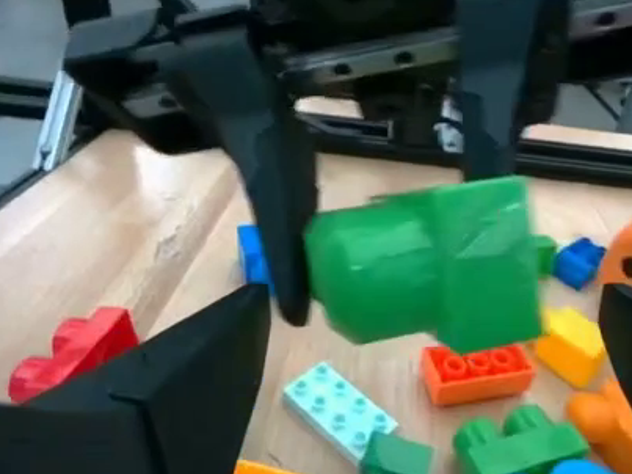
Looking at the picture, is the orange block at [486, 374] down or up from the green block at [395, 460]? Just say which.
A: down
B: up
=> B: up
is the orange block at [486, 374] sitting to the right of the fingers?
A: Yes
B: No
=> A: Yes
